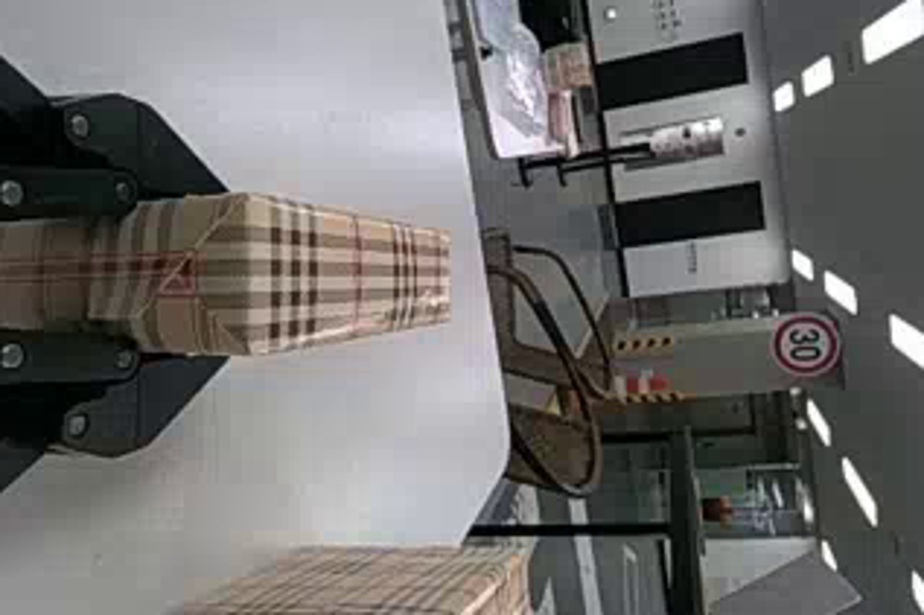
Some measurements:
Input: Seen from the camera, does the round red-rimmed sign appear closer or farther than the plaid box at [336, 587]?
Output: Farther
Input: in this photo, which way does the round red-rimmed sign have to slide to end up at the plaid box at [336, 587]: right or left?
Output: Left
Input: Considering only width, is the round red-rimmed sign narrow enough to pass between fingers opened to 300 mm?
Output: No
